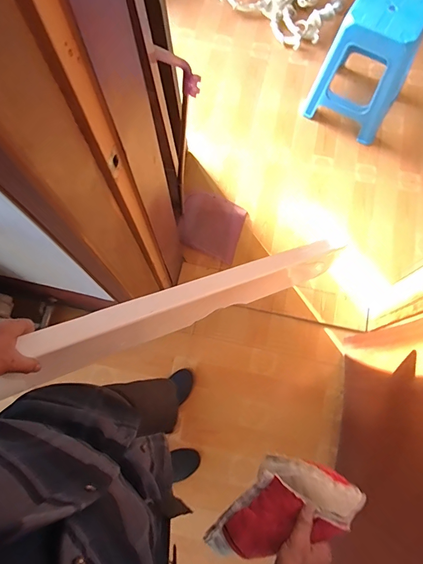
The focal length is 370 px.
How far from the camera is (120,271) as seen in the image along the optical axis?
923 mm

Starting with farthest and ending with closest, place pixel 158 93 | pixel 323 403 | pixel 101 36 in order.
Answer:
pixel 323 403, pixel 158 93, pixel 101 36

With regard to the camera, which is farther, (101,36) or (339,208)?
(339,208)

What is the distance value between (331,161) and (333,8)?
0.86 m

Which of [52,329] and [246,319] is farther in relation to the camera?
[246,319]

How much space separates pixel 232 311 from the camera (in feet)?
5.03

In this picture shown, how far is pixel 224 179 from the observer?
1.69 m

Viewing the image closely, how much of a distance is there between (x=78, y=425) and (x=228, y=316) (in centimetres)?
103.4

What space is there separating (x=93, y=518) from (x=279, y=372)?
1273 millimetres

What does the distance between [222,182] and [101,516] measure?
1.53 m

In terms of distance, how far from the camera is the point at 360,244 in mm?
1655

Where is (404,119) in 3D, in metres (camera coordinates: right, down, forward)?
(0.937, -0.790, 1.829)

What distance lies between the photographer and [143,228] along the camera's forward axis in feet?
3.15

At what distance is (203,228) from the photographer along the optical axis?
5.197 ft

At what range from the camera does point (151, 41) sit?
842 mm

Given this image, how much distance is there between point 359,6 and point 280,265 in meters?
1.21

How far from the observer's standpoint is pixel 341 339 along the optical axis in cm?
149.6

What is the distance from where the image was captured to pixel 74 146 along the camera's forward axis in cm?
57.2

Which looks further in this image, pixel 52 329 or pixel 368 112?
pixel 368 112

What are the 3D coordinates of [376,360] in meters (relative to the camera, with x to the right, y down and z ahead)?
(0.545, 0.259, 1.228)

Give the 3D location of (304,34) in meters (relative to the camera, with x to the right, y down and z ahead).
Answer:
(0.472, -1.255, 1.924)

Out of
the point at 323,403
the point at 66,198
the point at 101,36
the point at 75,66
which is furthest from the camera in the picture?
the point at 323,403

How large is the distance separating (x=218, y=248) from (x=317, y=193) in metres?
0.52
